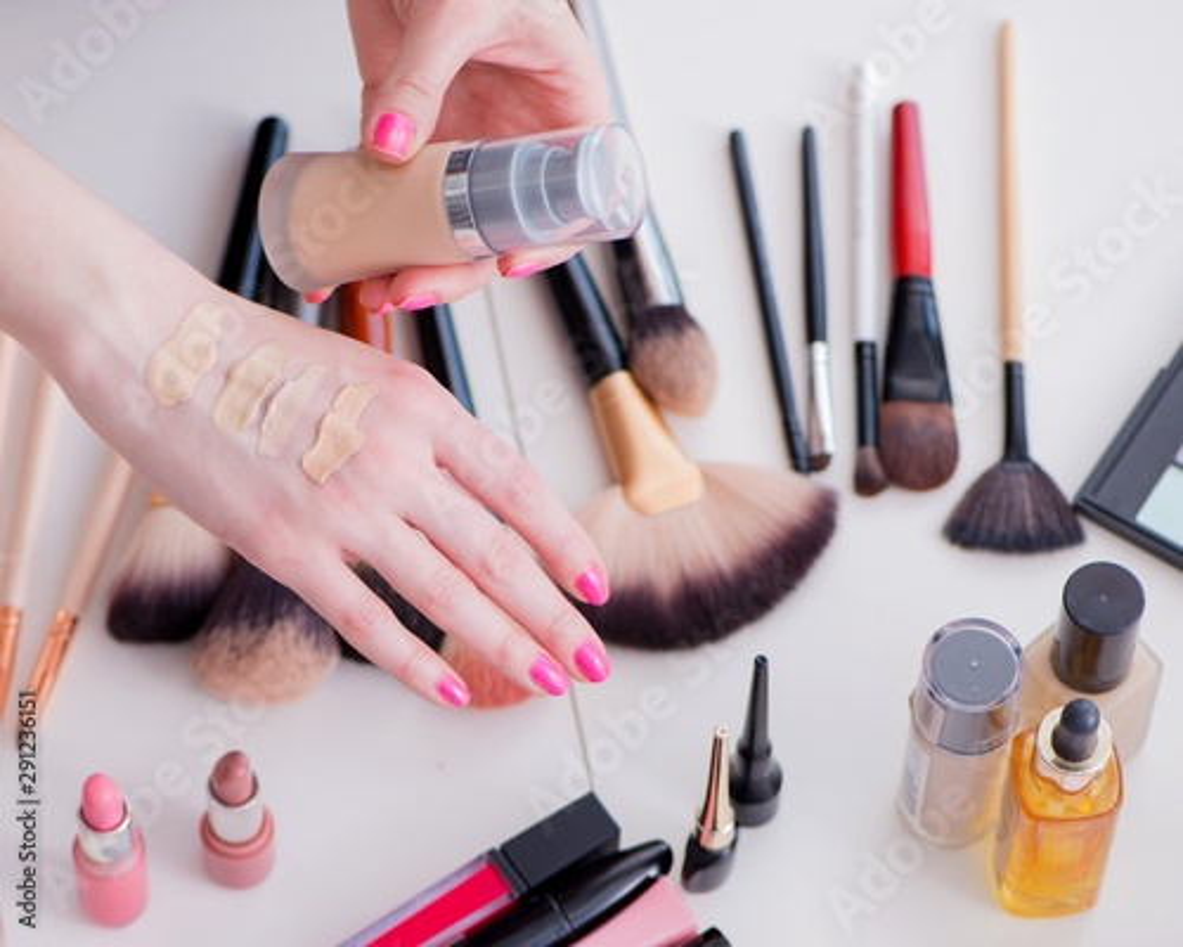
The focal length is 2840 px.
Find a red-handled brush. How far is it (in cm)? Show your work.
Location: (912, 330)
Opposite edges: (907, 102), (921, 486)
Size in pixels = sqrt((921 - 907)^2 + (486 - 102)^2) = 384 px
Real size: about 13.3 cm
Distance = focal length * real size / size in pixels = 2840 * 13.3 / 384 = 98.4 cm
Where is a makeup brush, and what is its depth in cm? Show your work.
Location: (164, 533)
Opposite edges: (145, 642), (273, 117)
Size in pixels = sqrt((273 - 145)^2 + (642 - 117)^2) = 540 px
Real size: about 18.1 cm
Distance = focal length * real size / size in pixels = 2840 * 18.1 / 540 = 95.2 cm
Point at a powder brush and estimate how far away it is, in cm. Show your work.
Location: (680, 507)
Opposite edges: (547, 271), (746, 621)
Size in pixels = sqrt((746 - 547)^2 + (621 - 271)^2) = 403 px
Real size: about 13.5 cm
Distance = focal length * real size / size in pixels = 2840 * 13.5 / 403 = 95.1 cm
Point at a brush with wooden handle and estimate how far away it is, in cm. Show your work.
Location: (1016, 474)
Opposite edges: (1006, 24), (1016, 550)
Size in pixels = sqrt((1016 - 1006)^2 + (550 - 24)^2) = 526 px
Real size: about 17.8 cm
Distance = focal length * real size / size in pixels = 2840 * 17.8 / 526 = 96.1 cm
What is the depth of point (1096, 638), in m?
0.863
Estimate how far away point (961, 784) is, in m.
0.887
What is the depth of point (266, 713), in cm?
94.1
